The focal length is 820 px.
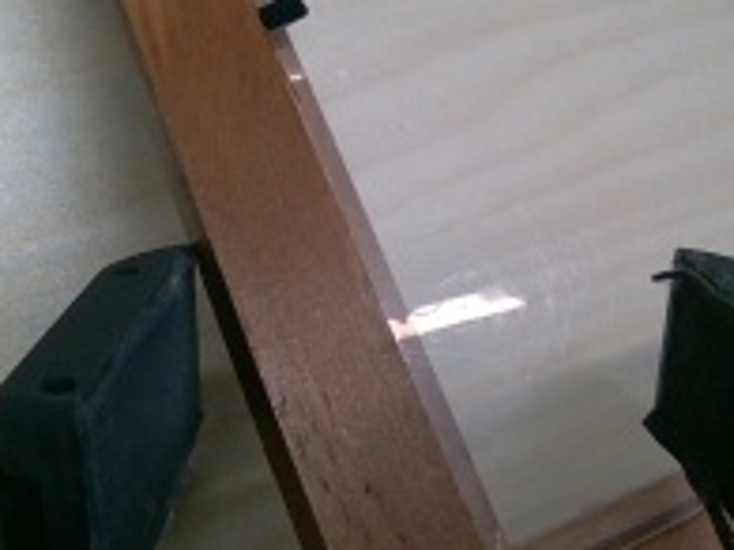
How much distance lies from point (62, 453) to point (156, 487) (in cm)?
1.7

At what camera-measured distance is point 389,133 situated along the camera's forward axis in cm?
15.1

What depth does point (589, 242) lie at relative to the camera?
0.535 ft

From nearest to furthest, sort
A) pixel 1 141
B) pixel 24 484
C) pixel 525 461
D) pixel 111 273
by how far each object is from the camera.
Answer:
pixel 24 484 → pixel 111 273 → pixel 1 141 → pixel 525 461

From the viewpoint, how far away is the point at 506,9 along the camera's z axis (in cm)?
17.1

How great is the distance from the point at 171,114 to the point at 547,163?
0.088m

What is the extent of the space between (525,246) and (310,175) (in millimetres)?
66

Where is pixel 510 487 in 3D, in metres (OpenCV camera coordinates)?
(0.025, 0.037, 0.142)

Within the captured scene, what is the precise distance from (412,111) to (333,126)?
0.056 ft

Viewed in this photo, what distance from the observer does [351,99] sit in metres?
0.149

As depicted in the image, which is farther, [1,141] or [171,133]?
[1,141]

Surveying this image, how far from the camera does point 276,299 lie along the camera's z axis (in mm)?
94

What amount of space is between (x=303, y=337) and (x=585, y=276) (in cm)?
8.5

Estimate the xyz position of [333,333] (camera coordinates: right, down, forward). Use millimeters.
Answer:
(-4, 7, 94)

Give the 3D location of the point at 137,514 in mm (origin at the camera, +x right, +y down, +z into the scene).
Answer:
(-22, 23, 78)

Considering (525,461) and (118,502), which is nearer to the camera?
(118,502)

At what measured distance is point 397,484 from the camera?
8.9 cm

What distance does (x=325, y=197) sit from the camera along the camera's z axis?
0.335ft

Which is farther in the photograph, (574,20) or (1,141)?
(574,20)

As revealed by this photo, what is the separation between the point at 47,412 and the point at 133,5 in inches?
2.36

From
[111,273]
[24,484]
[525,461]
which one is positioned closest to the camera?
[24,484]

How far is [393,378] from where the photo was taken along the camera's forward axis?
94 mm

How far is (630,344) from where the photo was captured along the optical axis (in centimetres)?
16.1
